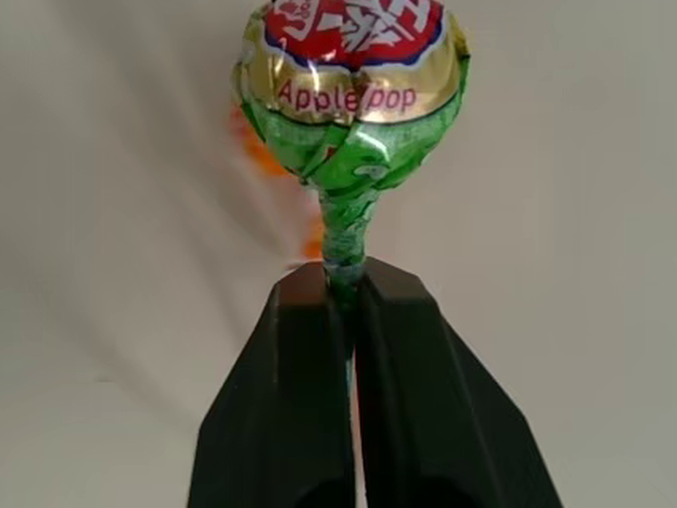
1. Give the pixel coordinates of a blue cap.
Not found.
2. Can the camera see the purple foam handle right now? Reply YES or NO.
NO.
